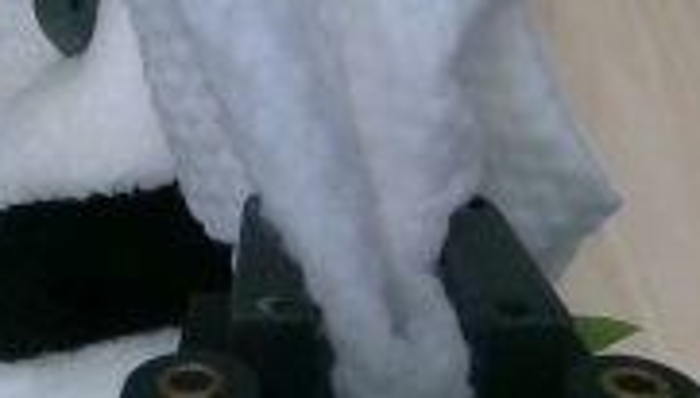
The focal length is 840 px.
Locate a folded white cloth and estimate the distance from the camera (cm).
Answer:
(330,52), 9.1 cm

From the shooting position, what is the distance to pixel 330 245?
8.4 centimetres

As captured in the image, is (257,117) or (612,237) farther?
(612,237)

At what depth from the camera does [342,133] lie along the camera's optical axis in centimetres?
8.9

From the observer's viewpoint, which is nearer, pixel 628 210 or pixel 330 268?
pixel 330 268

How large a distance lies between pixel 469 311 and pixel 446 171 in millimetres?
19

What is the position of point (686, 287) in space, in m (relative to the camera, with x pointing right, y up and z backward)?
(0.099, -0.026, -0.258)

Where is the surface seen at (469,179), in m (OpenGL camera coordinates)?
(0.013, 0.002, -0.097)

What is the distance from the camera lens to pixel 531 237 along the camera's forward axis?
0.123 m

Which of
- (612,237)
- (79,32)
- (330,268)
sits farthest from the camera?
(612,237)

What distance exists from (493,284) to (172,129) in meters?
0.052

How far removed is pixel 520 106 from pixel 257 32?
42mm

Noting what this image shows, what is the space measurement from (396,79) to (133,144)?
0.208ft

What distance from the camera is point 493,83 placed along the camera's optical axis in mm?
108

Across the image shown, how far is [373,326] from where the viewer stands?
8.1 cm

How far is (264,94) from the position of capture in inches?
3.40

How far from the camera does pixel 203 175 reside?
109mm

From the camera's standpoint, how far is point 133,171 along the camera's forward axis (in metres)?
0.140
